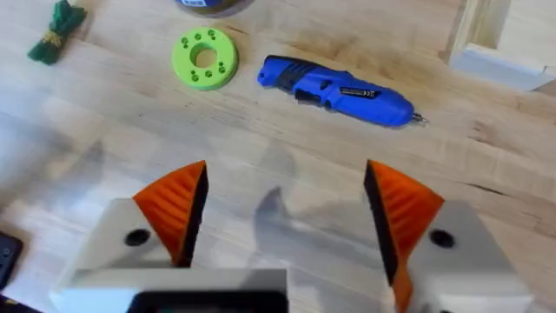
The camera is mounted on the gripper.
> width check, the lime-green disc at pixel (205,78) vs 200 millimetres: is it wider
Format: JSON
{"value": false}
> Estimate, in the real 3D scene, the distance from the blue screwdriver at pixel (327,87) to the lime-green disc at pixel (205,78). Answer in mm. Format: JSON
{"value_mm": 165}
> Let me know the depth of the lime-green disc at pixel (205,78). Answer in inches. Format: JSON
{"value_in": 17.1}
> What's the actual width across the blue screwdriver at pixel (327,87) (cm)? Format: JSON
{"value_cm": 5.0}
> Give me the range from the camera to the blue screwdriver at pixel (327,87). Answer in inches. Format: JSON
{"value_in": 15.9}
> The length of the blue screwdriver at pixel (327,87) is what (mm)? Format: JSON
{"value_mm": 222}
